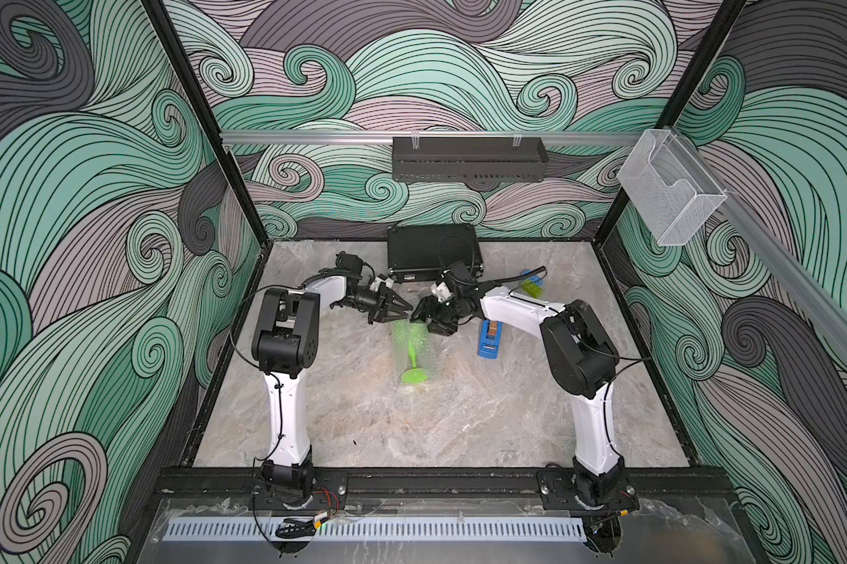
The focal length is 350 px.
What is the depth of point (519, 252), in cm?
121.2
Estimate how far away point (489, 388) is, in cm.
89.8
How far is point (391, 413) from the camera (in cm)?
85.9
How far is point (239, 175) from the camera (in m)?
1.077
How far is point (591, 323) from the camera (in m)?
0.566
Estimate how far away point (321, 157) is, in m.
1.048
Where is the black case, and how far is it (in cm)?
(434, 260), 81.6 cm
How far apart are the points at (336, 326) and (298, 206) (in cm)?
43.6
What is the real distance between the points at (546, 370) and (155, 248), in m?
0.974
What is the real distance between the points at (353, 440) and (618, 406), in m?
0.649
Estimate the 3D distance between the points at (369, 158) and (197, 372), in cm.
74.1
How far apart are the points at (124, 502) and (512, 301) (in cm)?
83.7
